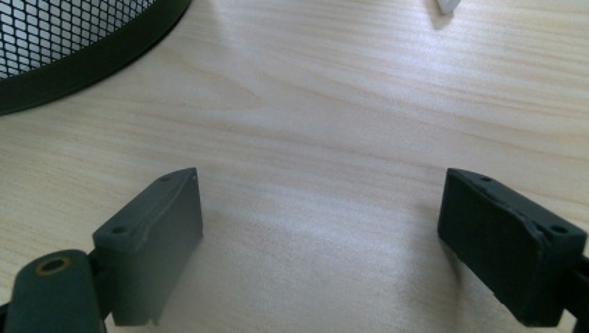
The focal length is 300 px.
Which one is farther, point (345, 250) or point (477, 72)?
point (477, 72)

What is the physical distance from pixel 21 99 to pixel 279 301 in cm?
13.5

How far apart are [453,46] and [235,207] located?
0.437ft

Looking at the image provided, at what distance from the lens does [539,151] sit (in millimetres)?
123

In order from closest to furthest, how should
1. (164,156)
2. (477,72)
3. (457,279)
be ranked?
1. (457,279)
2. (164,156)
3. (477,72)

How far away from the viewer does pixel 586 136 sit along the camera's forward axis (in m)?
0.13

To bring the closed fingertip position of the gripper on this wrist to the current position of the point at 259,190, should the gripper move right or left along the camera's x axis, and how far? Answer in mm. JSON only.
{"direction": "left", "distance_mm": 22}

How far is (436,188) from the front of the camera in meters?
0.12

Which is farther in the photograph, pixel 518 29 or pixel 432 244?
pixel 518 29

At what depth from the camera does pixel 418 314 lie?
0.09m

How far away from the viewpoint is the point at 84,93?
0.14 m

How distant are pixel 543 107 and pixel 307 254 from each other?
0.12 meters

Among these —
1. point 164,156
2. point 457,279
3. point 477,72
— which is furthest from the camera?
point 477,72

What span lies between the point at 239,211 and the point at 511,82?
13.7 cm

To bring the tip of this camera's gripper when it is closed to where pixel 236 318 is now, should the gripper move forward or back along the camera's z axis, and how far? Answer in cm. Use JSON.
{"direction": "back", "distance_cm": 1.9}

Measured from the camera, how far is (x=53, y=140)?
12.3cm

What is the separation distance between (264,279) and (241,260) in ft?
0.03

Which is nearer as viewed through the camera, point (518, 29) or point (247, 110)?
point (247, 110)

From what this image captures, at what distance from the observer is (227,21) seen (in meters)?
0.16

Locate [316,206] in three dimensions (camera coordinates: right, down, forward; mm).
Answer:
(8, 15, 111)

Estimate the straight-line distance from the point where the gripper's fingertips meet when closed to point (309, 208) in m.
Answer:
0.01

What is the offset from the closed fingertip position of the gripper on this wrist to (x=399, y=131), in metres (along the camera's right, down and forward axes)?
(0.035, -0.021, 0.014)

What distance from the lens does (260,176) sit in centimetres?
11.6

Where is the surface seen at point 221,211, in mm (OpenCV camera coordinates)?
(-26, 16, 109)

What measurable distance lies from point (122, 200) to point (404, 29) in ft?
0.50

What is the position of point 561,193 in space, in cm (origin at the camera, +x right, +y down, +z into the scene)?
(10.2, 1.0, 11.4)

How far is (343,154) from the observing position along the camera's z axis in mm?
121
